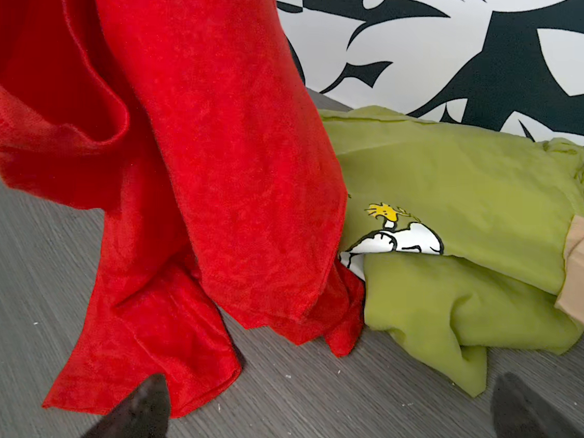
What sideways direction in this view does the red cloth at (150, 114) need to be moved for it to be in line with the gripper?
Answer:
right
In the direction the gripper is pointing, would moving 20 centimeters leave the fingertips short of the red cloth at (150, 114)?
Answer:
no
